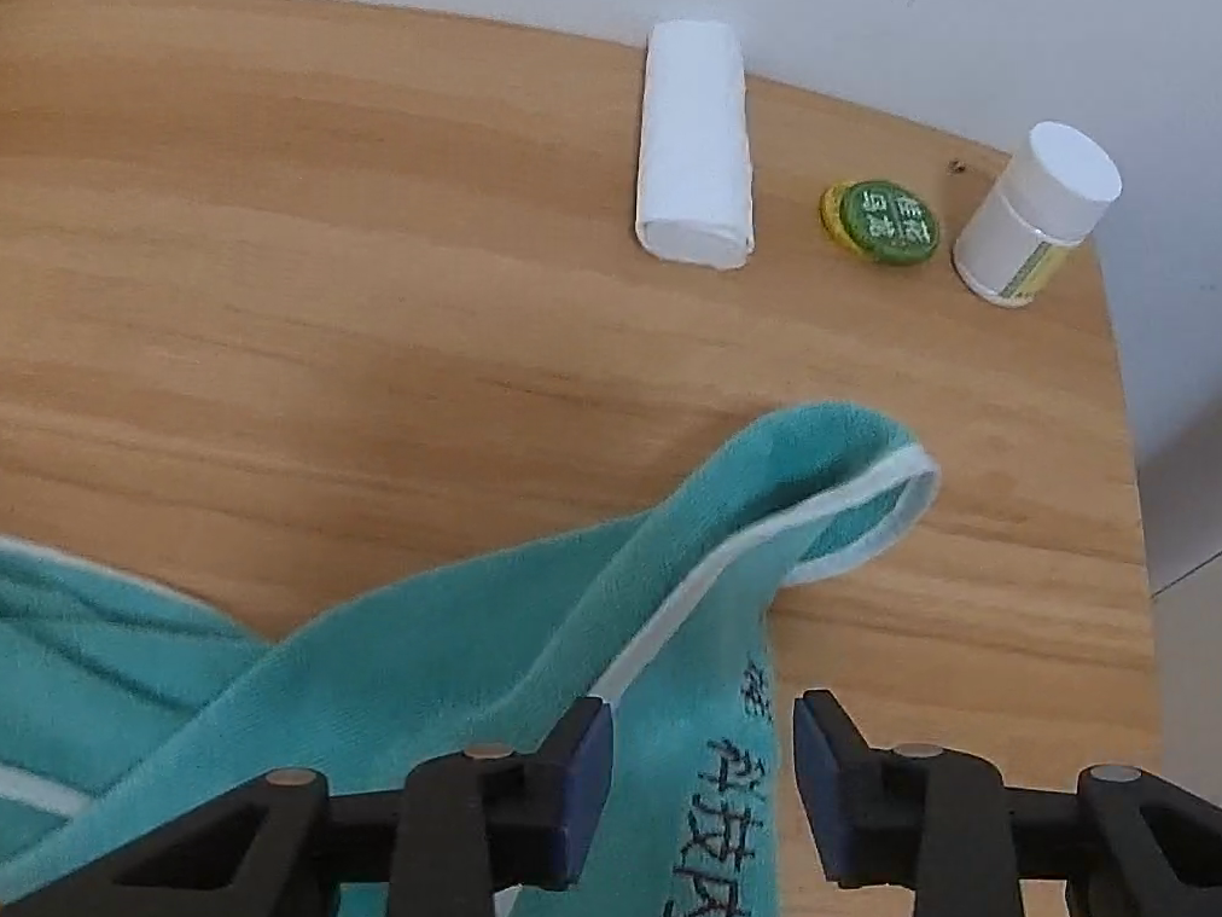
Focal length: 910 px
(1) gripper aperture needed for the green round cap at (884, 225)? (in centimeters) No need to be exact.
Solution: 5 cm
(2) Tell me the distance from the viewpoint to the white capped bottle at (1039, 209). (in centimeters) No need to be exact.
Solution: 30 cm
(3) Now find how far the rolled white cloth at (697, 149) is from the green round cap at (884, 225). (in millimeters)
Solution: 78 mm
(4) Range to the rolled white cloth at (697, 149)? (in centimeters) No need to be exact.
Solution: 32 cm
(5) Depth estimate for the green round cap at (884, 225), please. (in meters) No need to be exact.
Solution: 0.33 m
